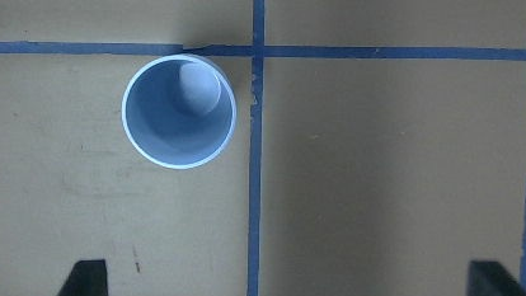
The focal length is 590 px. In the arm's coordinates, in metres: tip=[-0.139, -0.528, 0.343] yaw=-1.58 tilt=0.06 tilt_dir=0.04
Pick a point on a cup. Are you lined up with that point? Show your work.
Cup: at (178, 111)
Where the gripper would land: (256, 107)
Offset right in the picture ≈ -0.067 m
Offset up in the picture ≈ -0.002 m
Picture right, in the arm's axes = (cos(yaw), sin(yaw)) = (cos(-1.58), sin(-1.58)) = (-0.009, -1.000)
Picture up, in the arm's axes = (-sin(yaw), cos(yaw)) = (1.000, -0.009)
Move = offset right · picture right + offset up · picture up = -0.067 · (-0.009, -1.000) + (-0.002) · (1.000, -0.009) = (-0.001, 0.067) m
Goal = tip + move = (-0.139, -0.528) + (-0.001, 0.067) = (-0.140, -0.461) m
Distance to move = √((-0.001)² + 0.067²) = 0.067 m
Lined up (within 0.02 m)? 0.067 ≥ 0.02, so no
